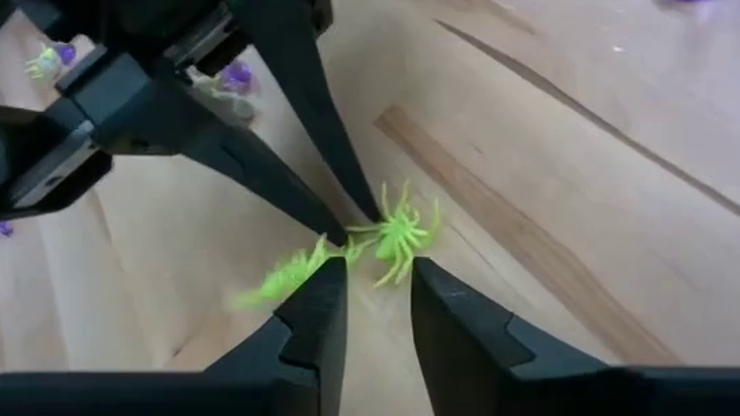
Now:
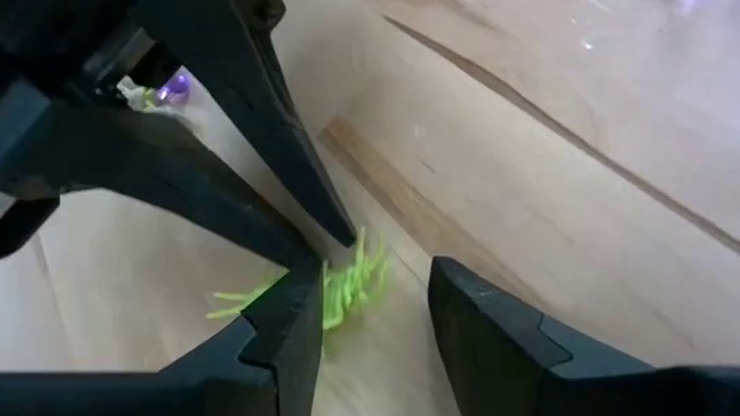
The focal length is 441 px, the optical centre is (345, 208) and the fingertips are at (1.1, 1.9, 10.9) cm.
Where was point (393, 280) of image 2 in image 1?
[443, 241]
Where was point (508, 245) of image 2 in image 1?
[545, 212]
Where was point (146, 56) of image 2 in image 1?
[216, 47]
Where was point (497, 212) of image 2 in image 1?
[536, 186]
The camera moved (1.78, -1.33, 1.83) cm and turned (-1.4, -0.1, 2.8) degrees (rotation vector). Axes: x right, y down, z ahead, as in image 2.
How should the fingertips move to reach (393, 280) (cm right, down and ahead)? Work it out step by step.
Same point in image 1: (443, 241)
Lens distortion: small
Corrected for the turn = (443, 241) rotated by (1.4, 0.1, -2.8) degrees = (445, 225)
Parallax in y = 225 − 280 = -55 px
Pixels from centre = 225 − 208 = 17 px
Depth = (focal length × move down − pixels from centre × move ahead) ÷ parallax = (441 × (-1.33) − 17 × 1.83) ÷ (-55) = (-586.53 − 31.11) ÷ (-55) = -617.64 ÷ (-55) = 11.2 cm
Right of the camera = (x − centre x) × depth ÷ focal length = (393 − 345) × 11.2 ÷ 441 = 1.2 cm
Down from the camera = (y − centre y) × depth ÷ focal length = (280 − 208) × 11.2 ÷ 441 = 1.8 cm
From the fingertips = (right, down, depth) − fingertips = (1.2, 1.8, 11.2) − (1.1, 1.9, 10.9) = (0.1, -0.1, 0.3) cm
Between the fingers? yes
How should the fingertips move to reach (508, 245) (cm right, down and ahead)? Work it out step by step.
Same point in image 1: (545, 212)
Lens distortion: small
Corrected for the turn = (545, 212) rotated by (1.4, 0.1, -2.8) degrees = (546, 191)
Parallax in y = 191 − 245 = -54 px
Pixels from centre = 191 − 208 = -17 px
Depth = (focal length × move down − pixels from centre × move ahead) ÷ parallax = (441 × (-1.33) − (-17) × 1.83) ÷ (-54) = (-586.53 − (-31.11)) ÷ (-54) = -555.42 ÷ (-54) = 10.3 cm
Right of the camera = (x − centre x) × depth ÷ focal length = (508 − 345) × 10.3 ÷ 441 = 3.8 cm
Down from the camera = (y − centre y) × depth ÷ focal length = (245 − 208) × 10.3 ÷ 441 = 0.9 cm
From the fingertips = (right, down, depth) − fingertips = (3.8, 0.9, 10.3) − (1.1, 1.9, 10.9) = (2.7, -1.0, -0.6) cm
Between the fingers? maybe
